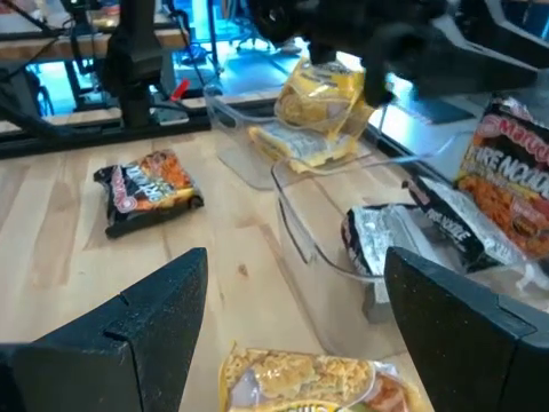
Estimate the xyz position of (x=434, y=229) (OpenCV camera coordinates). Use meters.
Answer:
(0.154, 0.023, 0.363)

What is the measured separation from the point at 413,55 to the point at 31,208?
479 mm

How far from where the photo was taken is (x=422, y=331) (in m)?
0.088

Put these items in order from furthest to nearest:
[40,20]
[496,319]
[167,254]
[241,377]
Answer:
[40,20]
[167,254]
[241,377]
[496,319]

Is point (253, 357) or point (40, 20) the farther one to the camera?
point (40, 20)

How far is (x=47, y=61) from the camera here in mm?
1441

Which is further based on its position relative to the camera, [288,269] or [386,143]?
[386,143]

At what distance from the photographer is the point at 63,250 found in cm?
40.9

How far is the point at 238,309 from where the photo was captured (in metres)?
0.339

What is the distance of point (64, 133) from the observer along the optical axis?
0.624 metres

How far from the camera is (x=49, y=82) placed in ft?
5.658

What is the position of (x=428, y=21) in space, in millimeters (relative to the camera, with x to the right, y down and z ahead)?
(120, -144, 291)

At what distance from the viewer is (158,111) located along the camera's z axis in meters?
0.682

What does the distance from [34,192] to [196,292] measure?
0.523 m

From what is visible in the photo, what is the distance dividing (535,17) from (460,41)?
3.525 metres

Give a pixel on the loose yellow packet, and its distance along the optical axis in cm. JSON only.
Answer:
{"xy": [307, 383], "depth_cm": 24.5}

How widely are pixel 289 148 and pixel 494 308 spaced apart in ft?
1.585

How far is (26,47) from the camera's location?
140.0cm
